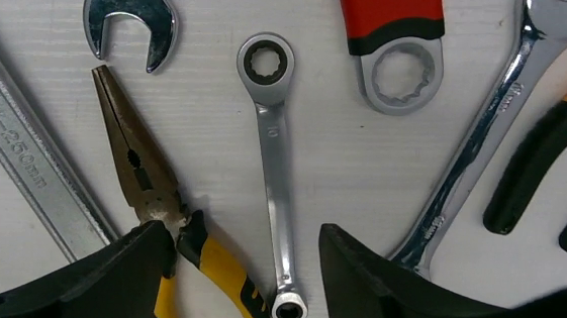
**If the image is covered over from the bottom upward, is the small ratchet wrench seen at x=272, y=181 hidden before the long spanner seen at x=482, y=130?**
yes

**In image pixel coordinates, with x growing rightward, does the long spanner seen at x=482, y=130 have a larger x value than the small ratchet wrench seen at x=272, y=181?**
yes

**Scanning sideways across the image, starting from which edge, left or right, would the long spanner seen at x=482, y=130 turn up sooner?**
right

